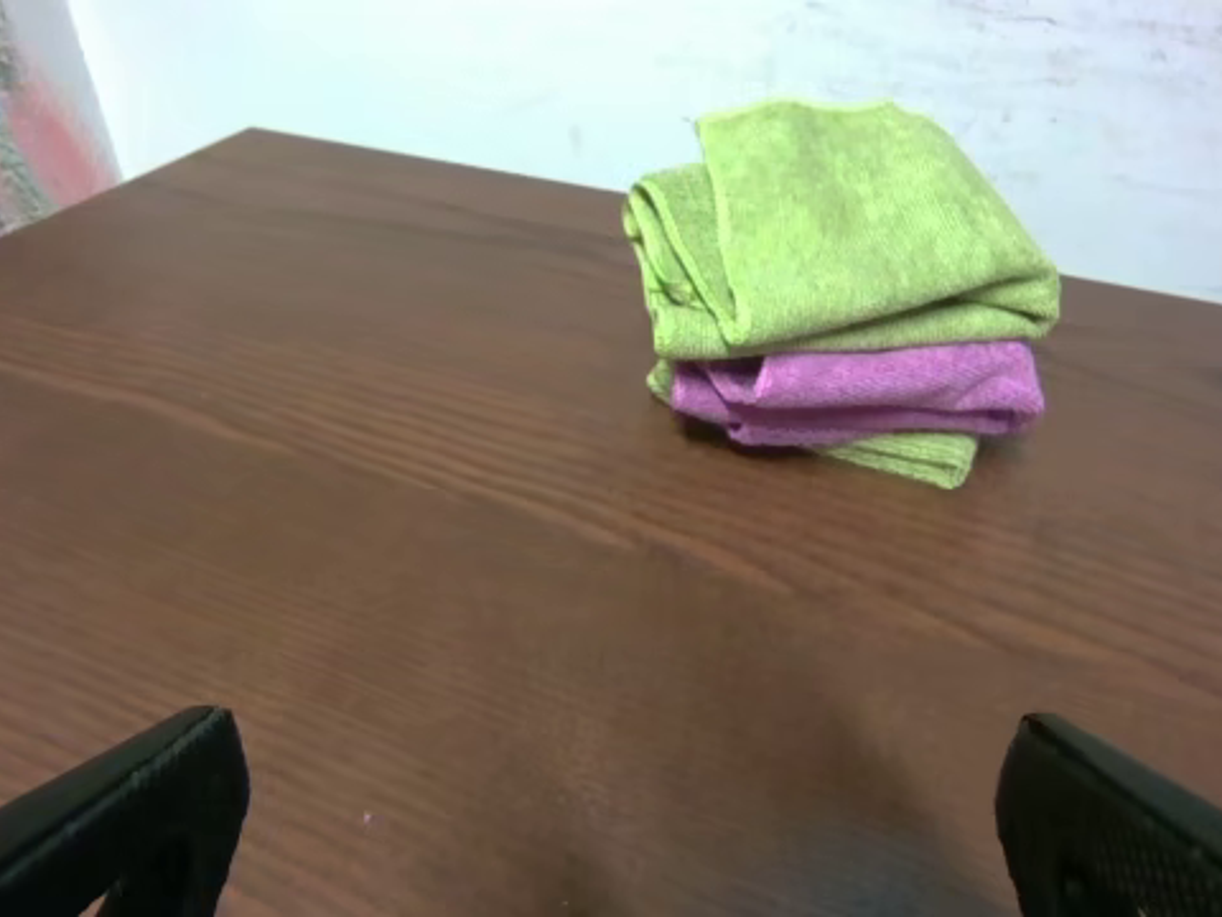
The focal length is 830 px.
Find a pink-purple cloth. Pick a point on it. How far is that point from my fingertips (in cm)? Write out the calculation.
Where the fingertips would meet: at (606, 753), depth ~ 9.5 cm
Pink-purple cloth: at (793, 398), depth ~ 32.4 cm
Forward = object depth - fingertip depth = 32.4 - 9.5 = 22.9 cm
Right of the fingertips ~ 7.1 cm
Down from the fingertips ~ -5.8 cm
Distance = sqrt(forward**2 + right**2 + down**2) = sqrt(22.9**2 + 7.1**2 + (-5.8)**2) = 24.7 cm
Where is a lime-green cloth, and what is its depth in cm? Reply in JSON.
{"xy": [927, 457], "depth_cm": 36.0}
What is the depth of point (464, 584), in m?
0.315
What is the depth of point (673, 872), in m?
0.234
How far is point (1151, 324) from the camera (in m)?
0.506
